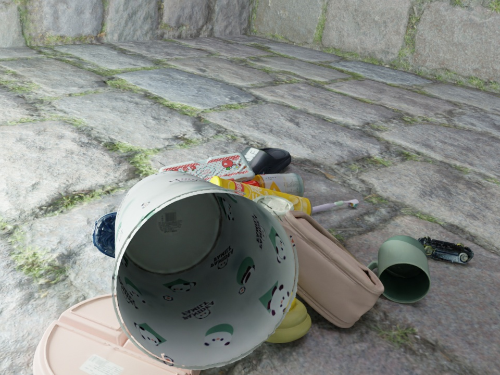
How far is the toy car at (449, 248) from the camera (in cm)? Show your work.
Edges: (417, 240), (473, 252)
Physical span across the line of sight ≈ 11.3 cm
Apparent span = √((473 - 417)² + (252 - 240)²) = 57 px
Focal length ≈ 480 px
Distance from the camera = focal length · physical span / apparent span = 480 · 11.3 / 57 = 95.2 cm
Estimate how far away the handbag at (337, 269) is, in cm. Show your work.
Edges: (278, 215), (375, 302)
Physical span across the line of sight ≈ 22.5 cm
Apparent span = √((375 - 278)² + (302 - 215)²) = 130 px
Distance from the camera = focal length · physical span / apparent span = 480 · 22.5 / 130 = 83.1 cm
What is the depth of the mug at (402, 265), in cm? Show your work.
Edges: (398, 235), (398, 303)
Physical span across the line of sight ≈ 12.0 cm
Apparent span = 303 - 235 = 68 px
Distance from the camera = focal length · physical span / apparent span = 480 · 12.0 / 68 = 84.7 cm
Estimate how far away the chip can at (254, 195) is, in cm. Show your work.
Edges: (209, 180), (311, 207)
Physical span across the line of sight ≈ 21.4 cm
Apparent span = √((311 - 209)² + (207 - 180)²) = 106 px
Distance from the camera = focal length · physical span / apparent span = 480 · 21.4 / 106 = 96.9 cm
